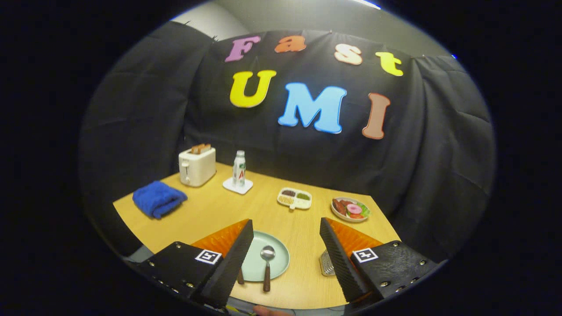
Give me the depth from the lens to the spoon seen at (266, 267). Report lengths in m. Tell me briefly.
Estimated at 0.269 m.
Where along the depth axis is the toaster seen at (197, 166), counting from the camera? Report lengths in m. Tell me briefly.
0.583 m or so.
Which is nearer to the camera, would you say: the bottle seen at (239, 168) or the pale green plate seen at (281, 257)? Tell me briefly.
Looks like the pale green plate.
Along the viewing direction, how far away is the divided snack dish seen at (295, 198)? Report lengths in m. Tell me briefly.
0.661 m from the camera.
